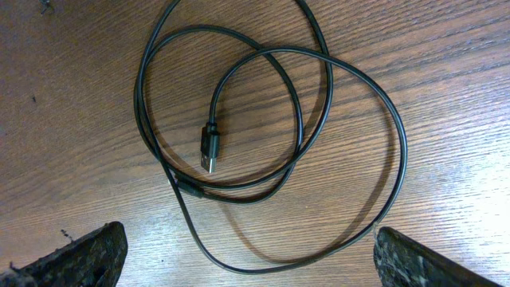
From the wrist camera, does the small plug @ (209, 146) show up left or right of the gripper?
Answer:
left
Determine the axial distance between the fingertips and the small plug @ (209, 146). [centimetres] Round it.
Answer:
8 cm
